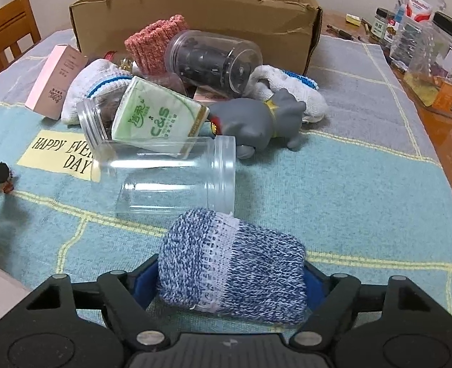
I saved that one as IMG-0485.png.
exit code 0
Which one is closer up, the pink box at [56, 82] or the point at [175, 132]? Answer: the point at [175, 132]
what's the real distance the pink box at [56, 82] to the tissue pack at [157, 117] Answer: 15.6 cm
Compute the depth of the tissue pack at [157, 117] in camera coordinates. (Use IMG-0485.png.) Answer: 18.3 cm
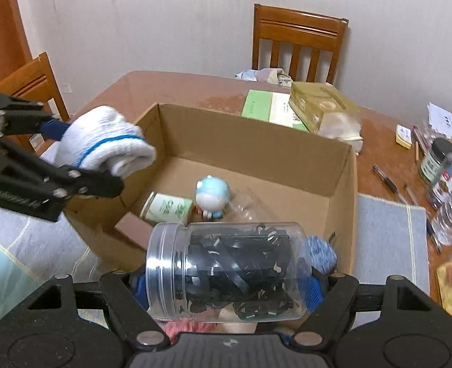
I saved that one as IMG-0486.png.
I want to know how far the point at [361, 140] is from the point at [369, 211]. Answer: 14.3 cm
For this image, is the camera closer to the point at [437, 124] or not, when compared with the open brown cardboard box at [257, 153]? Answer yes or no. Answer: no
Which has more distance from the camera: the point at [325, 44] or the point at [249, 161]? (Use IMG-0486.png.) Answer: the point at [325, 44]
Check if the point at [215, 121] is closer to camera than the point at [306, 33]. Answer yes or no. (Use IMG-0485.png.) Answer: yes
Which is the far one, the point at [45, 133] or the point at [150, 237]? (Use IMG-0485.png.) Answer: the point at [45, 133]
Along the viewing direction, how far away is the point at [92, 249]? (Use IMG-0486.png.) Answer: 29.5 cm
